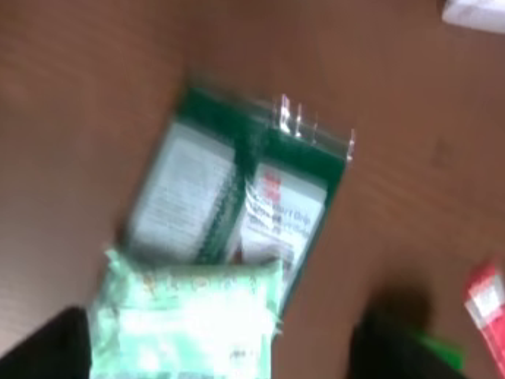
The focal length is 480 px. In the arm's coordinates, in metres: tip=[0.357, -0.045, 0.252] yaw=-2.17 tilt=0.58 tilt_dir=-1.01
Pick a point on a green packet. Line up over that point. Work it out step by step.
Green packet: at (182, 318)
Going straight down, the gripper lands at: (123, 233)
Error right in the picture ≈ 0.038 m
Error up in the picture ≈ -0.054 m
Picture right, in the arm's axes = (cos(yaw), sin(yaw)) = (cos(-2.17), sin(-2.17)) = (-0.564, -0.826)
Picture up, in the arm's axes = (-sin(yaw), cos(yaw)) = (0.826, -0.564)
Move = error right * picture right + error up * picture up = 0.038 * (-0.564, -0.826) + (-0.054) * (0.826, -0.564) = (-0.066, -0.001) m
Target = tip + move = (0.357, -0.045) + (-0.066, -0.001) = (0.291, -0.046) m
Distance to move = sqrt((-0.066)^2 + (-0.001)^2) = 0.066 m
Already lined up (within 0.02 m)? 0.066 >= 0.02, so no
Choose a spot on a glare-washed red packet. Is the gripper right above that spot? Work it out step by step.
Glare-washed red packet: at (488, 302)
Going straight down, the gripper lands at: (123, 233)
Error right in the picture ≈ 0.310 m
Error up in the picture ≈ -0.060 m
Picture right, in the arm's axes = (cos(yaw), sin(yaw)) = (cos(-2.17), sin(-2.17)) = (-0.564, -0.826)
Picture up, in the arm's axes = (-sin(yaw), cos(yaw)) = (0.826, -0.564)
Move = error right * picture right + error up * picture up = 0.310 * (-0.564, -0.826) + (-0.060) * (0.826, -0.564) = (-0.224, -0.222) m
Target = tip + move = (0.357, -0.045) + (-0.224, -0.222) = (0.133, -0.267) m
Distance to move = sqrt((-0.224)^2 + (-0.222)^2) = 0.315 m
Lined up (within 0.02 m)? 0.315 >= 0.02, so no
